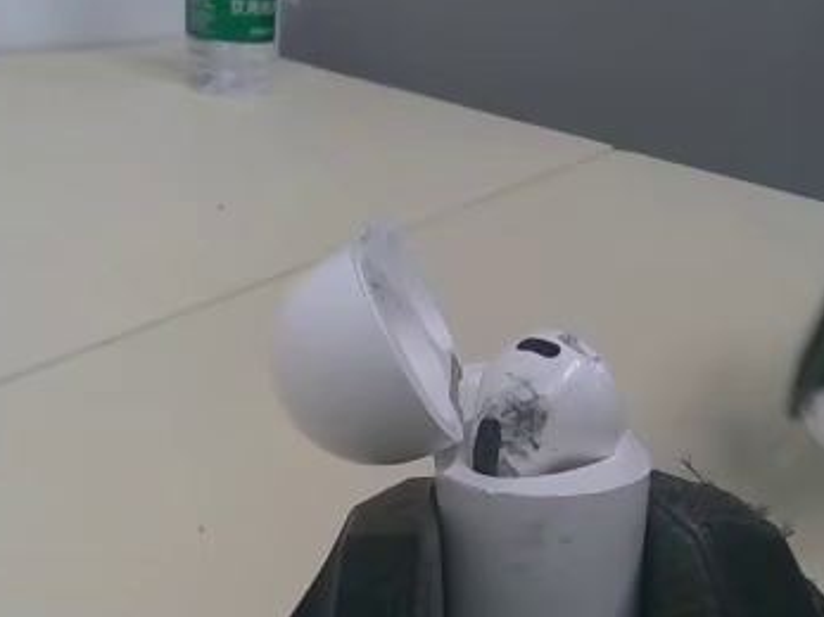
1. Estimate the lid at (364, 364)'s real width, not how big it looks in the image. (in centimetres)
1.7
